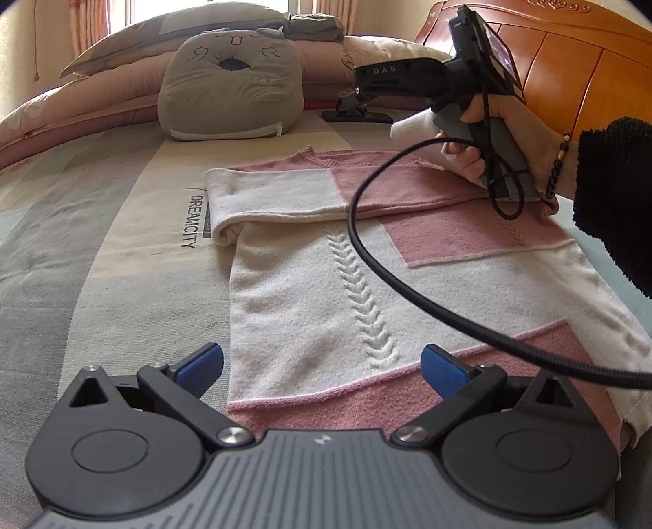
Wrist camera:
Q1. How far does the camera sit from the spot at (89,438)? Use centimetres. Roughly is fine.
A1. 5 cm or so.

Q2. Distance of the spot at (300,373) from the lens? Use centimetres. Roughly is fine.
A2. About 18 cm.

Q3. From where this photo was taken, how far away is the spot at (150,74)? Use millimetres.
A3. I'd estimate 556 mm.

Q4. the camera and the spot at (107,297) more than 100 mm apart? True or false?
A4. True

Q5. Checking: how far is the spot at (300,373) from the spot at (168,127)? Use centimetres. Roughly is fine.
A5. Somewhere around 53 cm.

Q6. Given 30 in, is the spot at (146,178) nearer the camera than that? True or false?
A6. True

